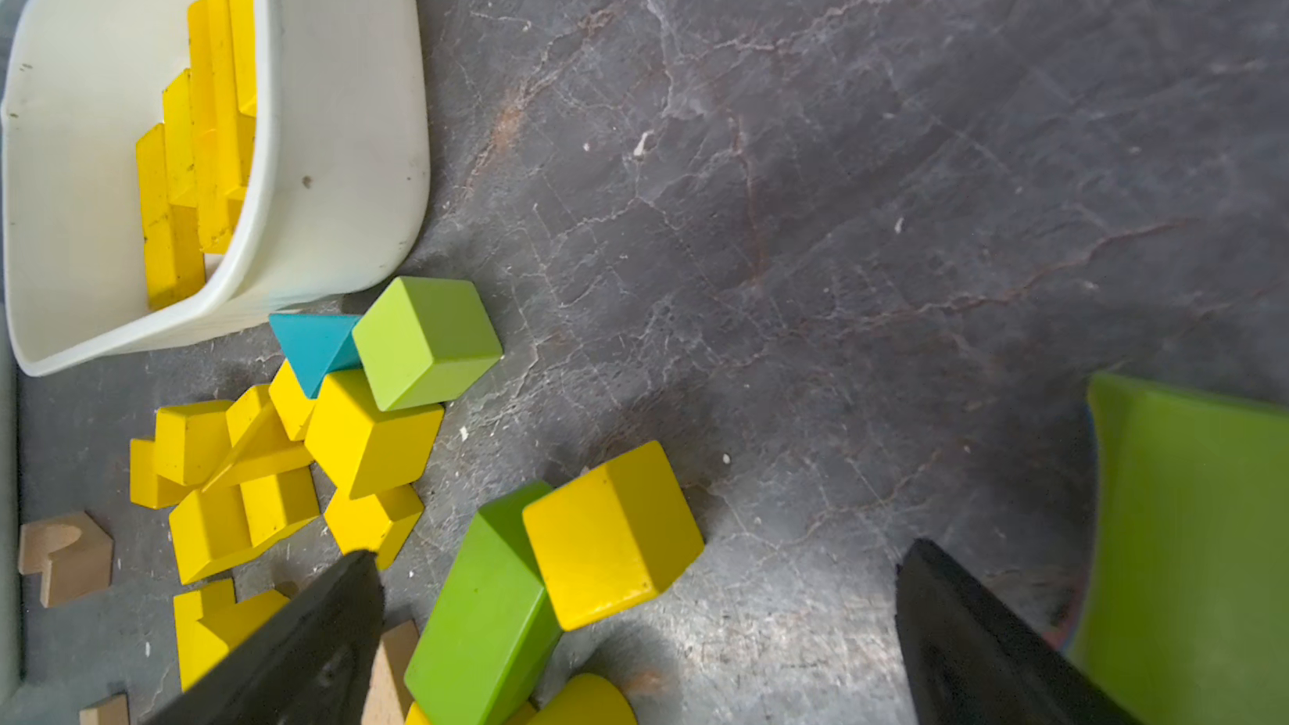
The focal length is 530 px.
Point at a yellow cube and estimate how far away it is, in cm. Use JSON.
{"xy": [612, 532], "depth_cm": 12.3}
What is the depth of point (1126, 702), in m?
0.079
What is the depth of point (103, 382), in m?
0.365
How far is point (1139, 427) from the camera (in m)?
0.081
